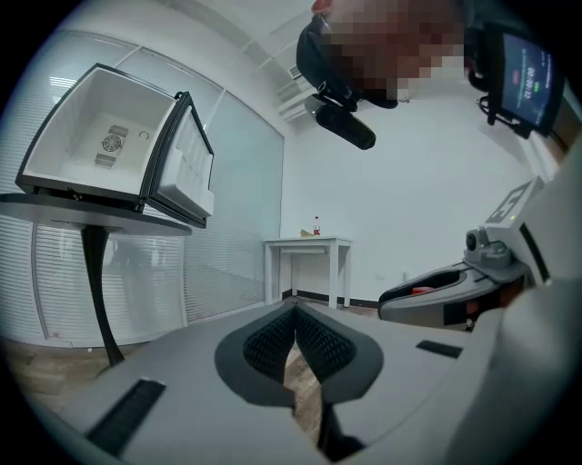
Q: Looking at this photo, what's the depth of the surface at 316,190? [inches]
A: That's 67.6 in.
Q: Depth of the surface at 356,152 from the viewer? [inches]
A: Depth: 59.2 in.
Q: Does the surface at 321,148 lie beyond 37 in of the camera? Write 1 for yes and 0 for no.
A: 1
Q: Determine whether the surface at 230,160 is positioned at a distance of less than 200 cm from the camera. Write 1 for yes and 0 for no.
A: 1
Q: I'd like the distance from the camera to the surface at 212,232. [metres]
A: The depth is 1.034 m.
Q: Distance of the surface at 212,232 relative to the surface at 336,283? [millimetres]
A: Somewhere around 1077 mm.
